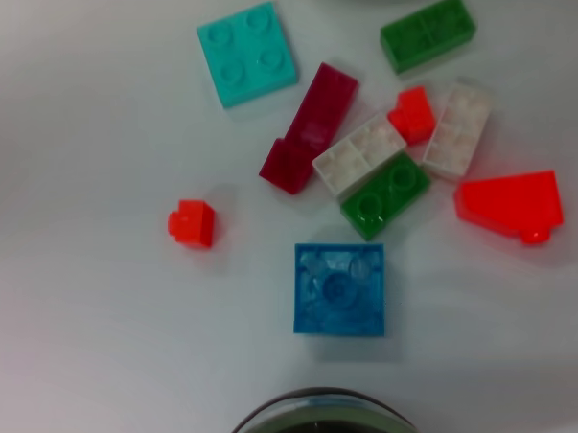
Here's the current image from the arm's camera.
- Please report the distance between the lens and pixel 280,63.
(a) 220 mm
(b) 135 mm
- (a)
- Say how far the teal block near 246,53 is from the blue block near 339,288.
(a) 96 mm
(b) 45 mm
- (a)
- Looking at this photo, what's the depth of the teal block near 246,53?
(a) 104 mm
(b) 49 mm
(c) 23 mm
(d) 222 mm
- (d)
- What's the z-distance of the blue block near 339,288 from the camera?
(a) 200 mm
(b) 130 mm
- (a)
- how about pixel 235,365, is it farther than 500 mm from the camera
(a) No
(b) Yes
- (a)
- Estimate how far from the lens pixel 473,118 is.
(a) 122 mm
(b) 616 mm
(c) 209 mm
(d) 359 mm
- (c)
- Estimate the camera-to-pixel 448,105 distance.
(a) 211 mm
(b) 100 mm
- (a)
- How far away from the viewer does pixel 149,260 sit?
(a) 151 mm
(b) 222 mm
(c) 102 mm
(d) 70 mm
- (b)
